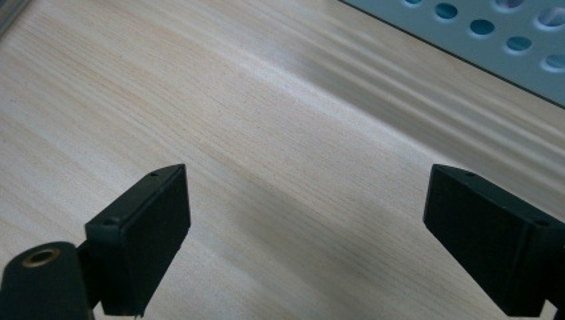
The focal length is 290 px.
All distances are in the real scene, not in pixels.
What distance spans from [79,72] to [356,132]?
0.471ft

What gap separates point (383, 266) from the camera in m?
0.120

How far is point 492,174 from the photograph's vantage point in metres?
0.125

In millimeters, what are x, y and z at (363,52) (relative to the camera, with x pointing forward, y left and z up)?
(140, -39, 52)

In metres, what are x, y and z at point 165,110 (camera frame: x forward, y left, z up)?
(0.141, 0.057, 0.024)

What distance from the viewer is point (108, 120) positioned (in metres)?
0.142

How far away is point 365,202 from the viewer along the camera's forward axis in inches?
4.96

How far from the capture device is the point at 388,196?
12.6 centimetres

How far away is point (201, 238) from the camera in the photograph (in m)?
0.127

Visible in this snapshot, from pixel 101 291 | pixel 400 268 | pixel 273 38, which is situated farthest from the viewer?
pixel 273 38

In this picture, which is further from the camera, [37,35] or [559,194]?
[37,35]

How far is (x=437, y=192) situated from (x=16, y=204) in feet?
0.590

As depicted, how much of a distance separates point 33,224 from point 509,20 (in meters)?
0.216

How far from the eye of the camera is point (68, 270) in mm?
53

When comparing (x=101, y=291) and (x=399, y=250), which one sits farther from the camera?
(x=399, y=250)

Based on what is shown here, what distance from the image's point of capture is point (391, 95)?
135mm

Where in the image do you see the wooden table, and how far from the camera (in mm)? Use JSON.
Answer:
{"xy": [267, 120], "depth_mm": 136}

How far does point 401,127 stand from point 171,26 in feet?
0.415
